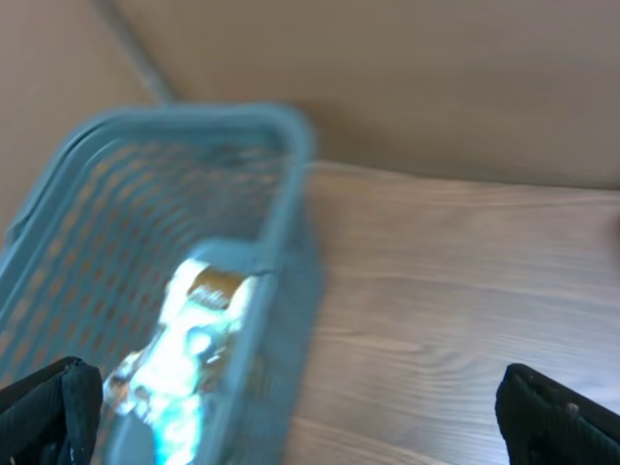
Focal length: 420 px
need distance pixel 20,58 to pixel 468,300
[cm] 62.4
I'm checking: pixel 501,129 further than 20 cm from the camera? yes
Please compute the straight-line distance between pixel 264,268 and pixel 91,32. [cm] 47.2
